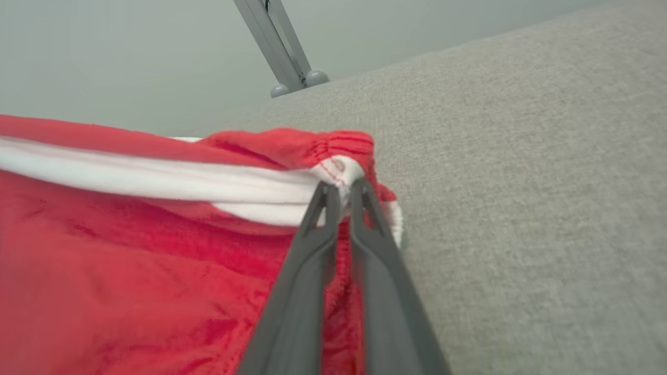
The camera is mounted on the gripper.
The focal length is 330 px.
**Question:** Compute the depth of the spot at pixel (507, 101) in camera coordinates.
**Answer:** I'd estimate 16.9 centimetres.

**Question:** please estimate depth for the spot at pixel (663, 230)
**Answer:** Around 10.0 centimetres.

**Question:** What's the distance to the spot at pixel (568, 255) from the camera position?
**Answer:** Maybe 10.6 centimetres.

**Question:** how far is the spot at pixel (663, 230) from the spot at pixel (568, 255) in real life
**Answer:** About 3.1 centimetres apart.

**Question:** Would you say the spot at pixel (570, 45) is behind the spot at pixel (175, 13), depth-wise, from the camera's view?
**Answer:** no

